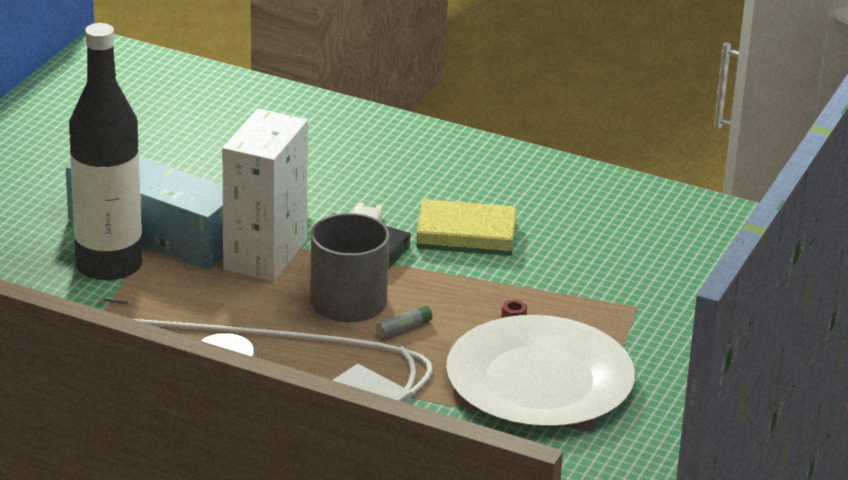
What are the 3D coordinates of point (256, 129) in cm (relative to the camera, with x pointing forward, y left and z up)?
(283.3, 18.8, 12.4)

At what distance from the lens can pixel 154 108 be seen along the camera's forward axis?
10.472ft

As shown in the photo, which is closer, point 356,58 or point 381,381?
point 381,381

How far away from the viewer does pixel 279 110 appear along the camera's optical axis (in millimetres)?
3198

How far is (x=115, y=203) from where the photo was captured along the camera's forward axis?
2.806 m

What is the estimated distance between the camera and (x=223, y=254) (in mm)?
2873

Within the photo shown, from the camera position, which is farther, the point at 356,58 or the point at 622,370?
the point at 356,58

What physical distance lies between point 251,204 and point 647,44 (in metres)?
1.980

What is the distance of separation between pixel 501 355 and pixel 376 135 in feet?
1.629

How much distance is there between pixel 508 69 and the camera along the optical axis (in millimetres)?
4579

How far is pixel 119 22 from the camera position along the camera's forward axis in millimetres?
4681

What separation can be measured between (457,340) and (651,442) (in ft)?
0.834

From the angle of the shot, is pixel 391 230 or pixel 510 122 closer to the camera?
pixel 391 230

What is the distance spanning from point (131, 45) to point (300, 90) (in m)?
0.252

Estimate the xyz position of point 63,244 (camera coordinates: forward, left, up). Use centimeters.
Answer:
(292.0, 41.8, -0.5)

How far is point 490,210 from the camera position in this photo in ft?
9.735

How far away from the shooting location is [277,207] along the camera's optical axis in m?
2.824

